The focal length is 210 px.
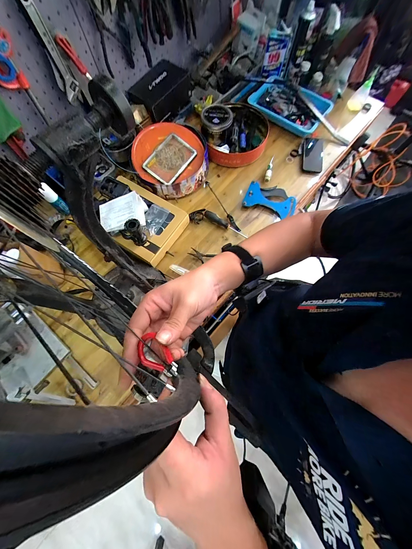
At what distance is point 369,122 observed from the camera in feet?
3.46

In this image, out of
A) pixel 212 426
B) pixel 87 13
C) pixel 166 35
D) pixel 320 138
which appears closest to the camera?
pixel 212 426

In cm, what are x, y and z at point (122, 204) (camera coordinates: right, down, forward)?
(-27.3, -22.8, 68.1)

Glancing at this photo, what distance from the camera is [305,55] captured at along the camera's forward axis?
997 mm

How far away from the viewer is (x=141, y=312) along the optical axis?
9.56 inches

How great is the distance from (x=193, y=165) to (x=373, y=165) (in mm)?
2058

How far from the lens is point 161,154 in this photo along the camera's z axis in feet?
2.58

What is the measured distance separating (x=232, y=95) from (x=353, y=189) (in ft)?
4.85

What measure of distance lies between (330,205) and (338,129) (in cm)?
97.8

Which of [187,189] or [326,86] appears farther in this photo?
[326,86]

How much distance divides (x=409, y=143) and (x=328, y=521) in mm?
2613

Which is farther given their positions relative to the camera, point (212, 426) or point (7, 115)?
point (7, 115)

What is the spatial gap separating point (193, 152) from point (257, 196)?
29.7 cm

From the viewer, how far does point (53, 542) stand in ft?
4.00

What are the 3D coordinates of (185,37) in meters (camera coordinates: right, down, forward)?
(-0.079, -0.895, 0.791)

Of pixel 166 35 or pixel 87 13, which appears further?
pixel 166 35

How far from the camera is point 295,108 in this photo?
96.2 centimetres

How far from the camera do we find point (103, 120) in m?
0.25

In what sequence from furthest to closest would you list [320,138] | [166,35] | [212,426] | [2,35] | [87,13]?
[320,138] → [166,35] → [87,13] → [2,35] → [212,426]

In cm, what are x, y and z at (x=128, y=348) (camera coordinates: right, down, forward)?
(-8.2, 7.9, 22.3)

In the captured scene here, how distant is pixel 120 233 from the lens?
71.2 centimetres

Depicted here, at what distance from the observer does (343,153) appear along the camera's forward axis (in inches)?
38.97

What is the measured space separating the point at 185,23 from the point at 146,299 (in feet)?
3.53
